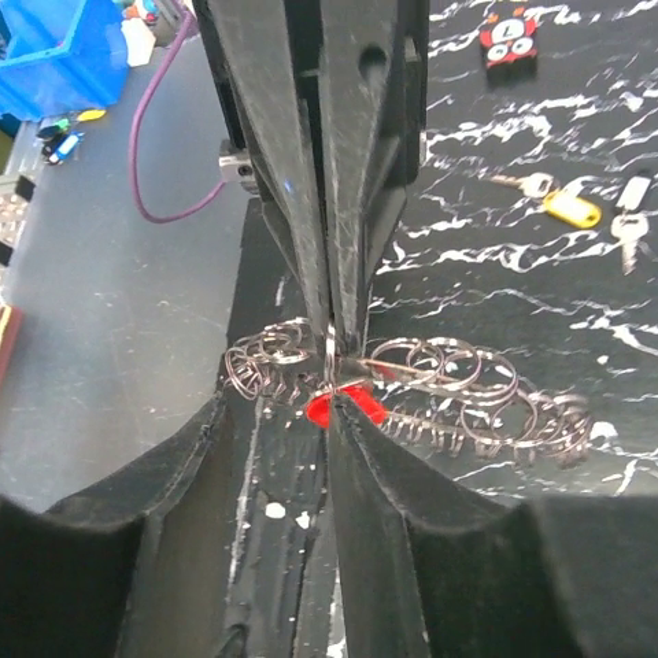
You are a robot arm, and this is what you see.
If a perception system reported the yellow-tagged key near 566,206's side relative to the gripper in the camera view with left and right swapped by a bug, which side would it report, left or right?
left

Shifting the gripper to the camera's right: is that moving closer to the yellow-tagged key near 566,206?
yes

